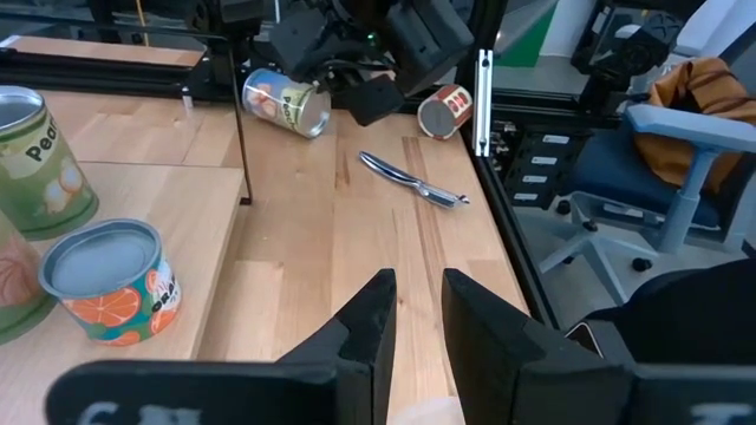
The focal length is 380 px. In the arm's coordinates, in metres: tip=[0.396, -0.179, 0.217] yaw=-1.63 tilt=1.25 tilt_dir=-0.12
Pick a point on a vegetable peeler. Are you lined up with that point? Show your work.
Vegetable peeler: pixel (414, 178)
Where the gripper would land if lowered vertically: below the image
Error right in the image ≈ 0.058 m
Error up in the image ≈ 0.334 m
Image right, in the arm's axes = (cos(yaw), sin(yaw)) = (cos(-1.63), sin(-1.63)) = (-0.059, -0.998)
Image up, in the arm's axes = (-sin(yaw), cos(yaw)) = (0.998, -0.059)
Move = error right · image right + error up · image up = 0.058 · (-0.059, -0.998) + 0.334 · (0.998, -0.059) = (0.330, -0.078) m
New position = tip + move = (0.396, -0.179) + (0.330, -0.078) = (0.726, -0.257) m
Distance to move = √(0.330² + (-0.078)²) = 0.339 m
Lined up (within 0.02 m)? 0.339 ≥ 0.02, so no
